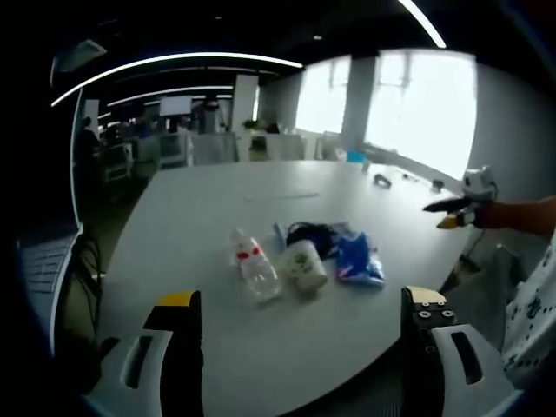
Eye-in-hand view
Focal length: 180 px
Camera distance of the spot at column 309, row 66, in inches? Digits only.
136.7
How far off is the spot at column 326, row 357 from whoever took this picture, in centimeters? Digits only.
20.9
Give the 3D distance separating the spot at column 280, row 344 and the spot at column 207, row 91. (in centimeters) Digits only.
649.3
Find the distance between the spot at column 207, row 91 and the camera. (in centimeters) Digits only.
442.1
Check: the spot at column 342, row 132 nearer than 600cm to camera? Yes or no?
yes
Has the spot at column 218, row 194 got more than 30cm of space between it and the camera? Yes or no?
yes
